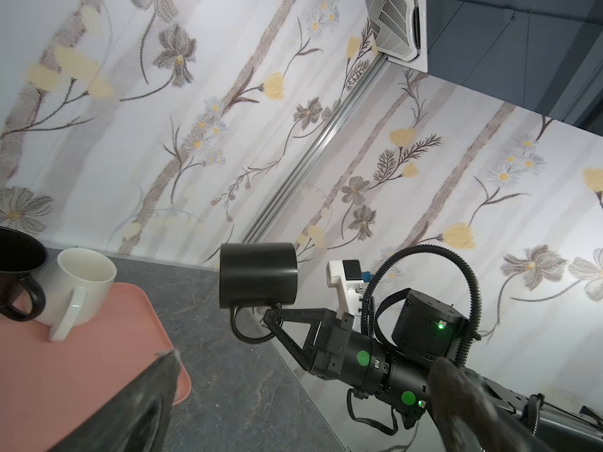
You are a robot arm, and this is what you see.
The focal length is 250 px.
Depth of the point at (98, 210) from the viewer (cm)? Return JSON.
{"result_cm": 57.7}

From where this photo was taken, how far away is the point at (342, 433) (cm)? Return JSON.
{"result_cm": 70.5}

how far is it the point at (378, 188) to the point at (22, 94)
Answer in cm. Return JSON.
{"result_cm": 81.9}

